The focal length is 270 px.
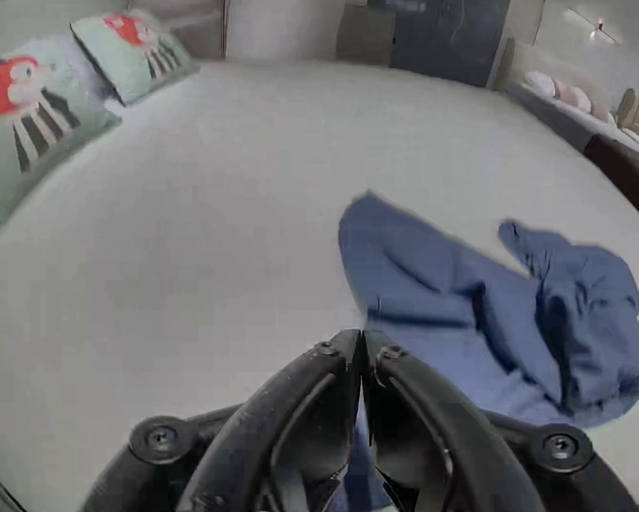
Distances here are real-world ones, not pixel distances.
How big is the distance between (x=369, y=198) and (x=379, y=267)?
0.375ft

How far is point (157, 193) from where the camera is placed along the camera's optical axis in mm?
332

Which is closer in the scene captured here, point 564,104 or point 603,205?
point 603,205

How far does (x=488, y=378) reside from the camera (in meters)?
0.18

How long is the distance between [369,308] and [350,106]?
0.54m

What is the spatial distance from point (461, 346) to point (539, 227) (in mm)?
262

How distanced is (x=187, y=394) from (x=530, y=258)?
0.39 metres

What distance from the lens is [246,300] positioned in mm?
236

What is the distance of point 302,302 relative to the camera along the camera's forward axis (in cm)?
23.7

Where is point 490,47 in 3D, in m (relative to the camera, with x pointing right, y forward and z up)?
(1.696, 1.827, 2.135)

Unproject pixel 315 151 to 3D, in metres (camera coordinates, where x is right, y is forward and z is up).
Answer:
(-0.009, 0.415, 0.166)

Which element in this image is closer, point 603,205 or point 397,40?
point 603,205

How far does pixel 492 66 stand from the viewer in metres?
1.99

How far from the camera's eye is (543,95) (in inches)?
60.53

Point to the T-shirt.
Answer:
(506,313)

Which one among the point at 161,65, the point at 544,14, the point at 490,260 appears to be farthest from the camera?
the point at 544,14

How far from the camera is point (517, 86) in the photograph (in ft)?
5.90

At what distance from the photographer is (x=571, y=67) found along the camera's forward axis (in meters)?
1.56
